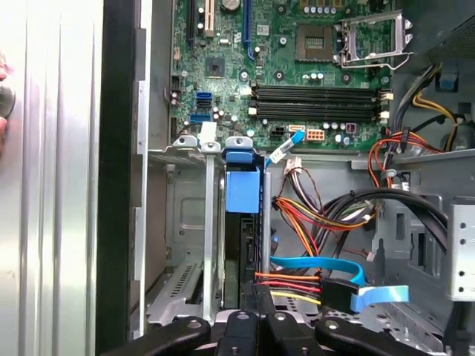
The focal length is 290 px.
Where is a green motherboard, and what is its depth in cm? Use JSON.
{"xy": [287, 51], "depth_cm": 32.8}
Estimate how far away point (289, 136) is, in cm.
32.2
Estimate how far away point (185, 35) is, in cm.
32.7
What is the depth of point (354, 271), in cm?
18.6
